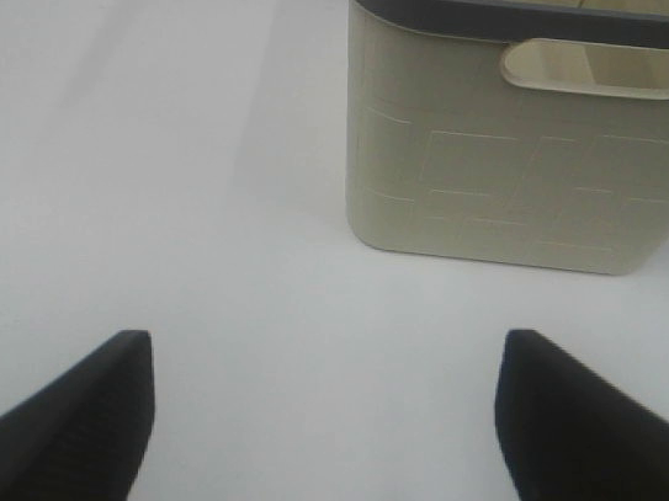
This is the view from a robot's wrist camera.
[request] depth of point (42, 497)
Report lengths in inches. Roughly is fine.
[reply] 3 in.
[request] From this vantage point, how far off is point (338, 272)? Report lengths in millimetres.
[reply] 413 mm.
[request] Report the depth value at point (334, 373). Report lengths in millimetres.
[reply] 372 mm.
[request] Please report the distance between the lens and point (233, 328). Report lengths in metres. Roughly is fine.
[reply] 0.39 m.
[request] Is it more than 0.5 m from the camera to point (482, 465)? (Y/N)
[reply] N.
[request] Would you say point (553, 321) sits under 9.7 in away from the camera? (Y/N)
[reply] N.
